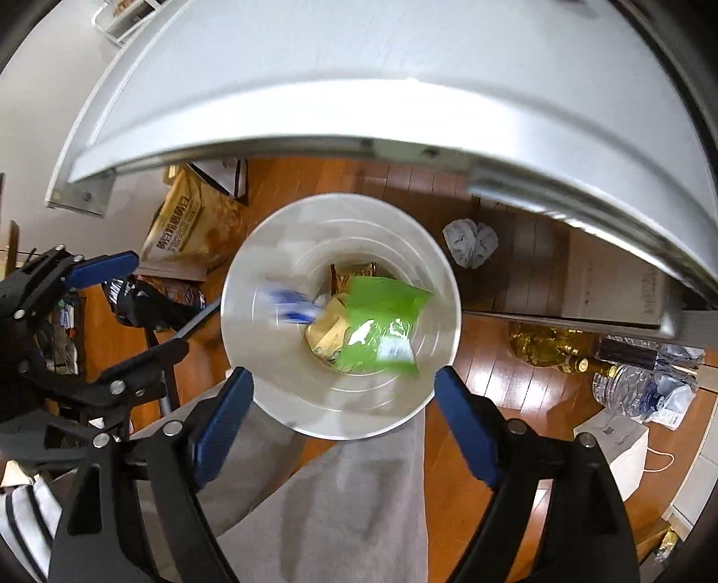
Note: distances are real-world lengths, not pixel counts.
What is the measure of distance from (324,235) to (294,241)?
1.66 inches

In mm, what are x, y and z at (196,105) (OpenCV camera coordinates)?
(-50, -67, 65)

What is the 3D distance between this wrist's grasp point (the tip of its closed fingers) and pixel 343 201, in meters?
0.22

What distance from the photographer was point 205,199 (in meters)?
0.66

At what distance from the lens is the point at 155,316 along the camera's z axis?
2.285 ft

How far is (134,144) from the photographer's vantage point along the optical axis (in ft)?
0.24

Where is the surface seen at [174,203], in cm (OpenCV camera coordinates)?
(-43.8, -25.2, 57.4)

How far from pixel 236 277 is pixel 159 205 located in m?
0.54

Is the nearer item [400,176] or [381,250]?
[381,250]

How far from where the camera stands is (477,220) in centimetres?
70.3

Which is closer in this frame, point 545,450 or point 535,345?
point 545,450

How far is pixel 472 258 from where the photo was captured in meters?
0.68

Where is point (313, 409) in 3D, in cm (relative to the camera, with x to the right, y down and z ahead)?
(-4.2, 13.7, 33.4)

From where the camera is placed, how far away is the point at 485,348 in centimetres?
70.8

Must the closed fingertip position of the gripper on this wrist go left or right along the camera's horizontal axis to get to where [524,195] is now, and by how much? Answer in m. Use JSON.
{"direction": "right", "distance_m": 0.048}

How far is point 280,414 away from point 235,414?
23.6 centimetres

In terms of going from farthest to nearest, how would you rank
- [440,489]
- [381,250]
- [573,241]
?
[440,489], [381,250], [573,241]

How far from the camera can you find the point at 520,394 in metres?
0.68

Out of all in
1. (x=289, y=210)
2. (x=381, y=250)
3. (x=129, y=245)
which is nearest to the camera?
(x=289, y=210)

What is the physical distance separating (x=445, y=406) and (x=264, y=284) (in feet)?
1.04

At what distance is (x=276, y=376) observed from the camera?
1.165ft

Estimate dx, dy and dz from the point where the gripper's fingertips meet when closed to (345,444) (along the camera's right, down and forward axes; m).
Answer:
(-0.001, 0.128, 0.161)

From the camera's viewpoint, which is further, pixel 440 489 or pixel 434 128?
pixel 440 489

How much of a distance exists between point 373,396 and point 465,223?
1.788ft

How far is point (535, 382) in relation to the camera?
2.183 feet

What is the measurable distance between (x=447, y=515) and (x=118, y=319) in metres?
1.29

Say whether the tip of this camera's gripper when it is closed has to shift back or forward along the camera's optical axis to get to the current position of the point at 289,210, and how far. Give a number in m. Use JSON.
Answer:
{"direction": "forward", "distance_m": 0.169}
